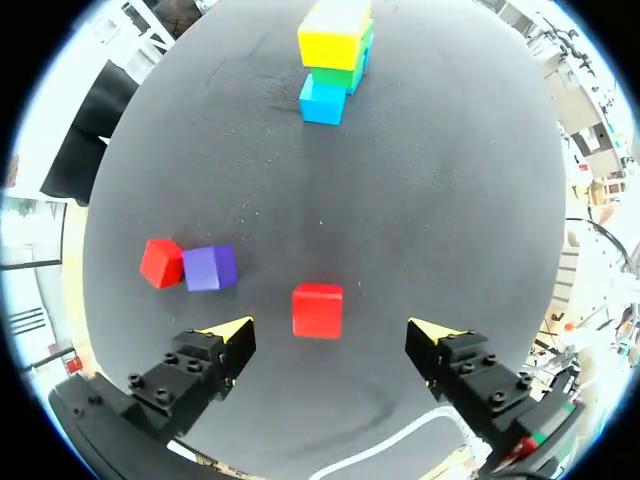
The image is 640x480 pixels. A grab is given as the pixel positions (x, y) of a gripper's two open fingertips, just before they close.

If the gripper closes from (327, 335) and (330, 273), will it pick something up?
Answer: Yes

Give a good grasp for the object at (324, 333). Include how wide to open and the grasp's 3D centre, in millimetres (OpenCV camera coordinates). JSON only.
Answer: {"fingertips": [[283, 303], [354, 305]], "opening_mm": 53, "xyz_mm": [-8, 44, 148]}

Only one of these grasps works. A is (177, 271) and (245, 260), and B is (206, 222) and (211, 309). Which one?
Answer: B

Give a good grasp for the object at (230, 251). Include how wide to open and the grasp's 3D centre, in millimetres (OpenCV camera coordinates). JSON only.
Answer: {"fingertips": [[194, 233], [239, 302]], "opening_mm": 68, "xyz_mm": [-90, 18, 148]}

